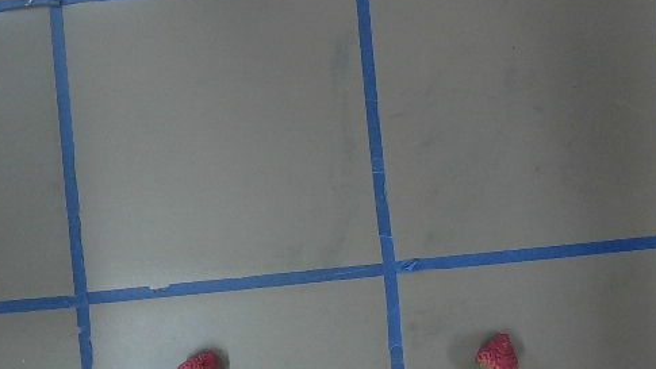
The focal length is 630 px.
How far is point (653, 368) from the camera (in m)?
0.491
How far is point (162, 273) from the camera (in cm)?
49.4
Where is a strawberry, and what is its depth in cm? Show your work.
Pixel: (497, 361)
Opposite edges: (477, 368), (516, 355)
Size in pixels = √((516 - 477)² + (368 - 355)²) = 41 px
True size ≈ 3.1 cm
Depth = focal length · true size / size in pixels = 630 · 3.1 / 41 = 47.6 cm
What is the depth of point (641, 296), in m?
0.491
